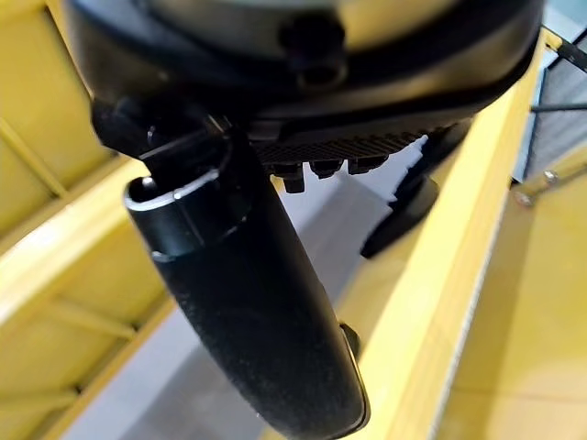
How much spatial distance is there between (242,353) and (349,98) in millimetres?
57

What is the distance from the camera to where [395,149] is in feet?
0.244

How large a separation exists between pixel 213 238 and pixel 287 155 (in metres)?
0.032

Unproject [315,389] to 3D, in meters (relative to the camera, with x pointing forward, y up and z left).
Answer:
(0.073, -0.042, -0.007)

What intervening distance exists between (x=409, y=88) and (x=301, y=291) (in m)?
0.046

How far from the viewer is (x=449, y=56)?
0.049m

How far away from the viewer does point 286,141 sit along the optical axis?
6.1cm

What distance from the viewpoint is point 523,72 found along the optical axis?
2.38 inches

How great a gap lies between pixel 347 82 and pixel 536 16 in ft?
0.120

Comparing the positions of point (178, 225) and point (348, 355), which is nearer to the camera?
point (178, 225)

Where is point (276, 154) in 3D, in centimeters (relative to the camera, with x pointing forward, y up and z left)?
(6.9, 1.9, 0.4)

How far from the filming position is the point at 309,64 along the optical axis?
0.149ft

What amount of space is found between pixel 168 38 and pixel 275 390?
76mm

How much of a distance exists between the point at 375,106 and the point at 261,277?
0.040 m

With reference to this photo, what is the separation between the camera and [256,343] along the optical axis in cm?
6.0

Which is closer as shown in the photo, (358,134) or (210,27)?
(210,27)

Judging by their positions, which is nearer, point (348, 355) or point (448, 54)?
point (448, 54)

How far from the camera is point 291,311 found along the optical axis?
0.060 m

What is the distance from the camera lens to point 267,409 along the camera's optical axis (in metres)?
0.074

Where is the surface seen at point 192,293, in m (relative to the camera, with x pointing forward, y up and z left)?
(0.054, -0.012, 0.020)

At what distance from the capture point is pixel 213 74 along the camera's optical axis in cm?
4.5
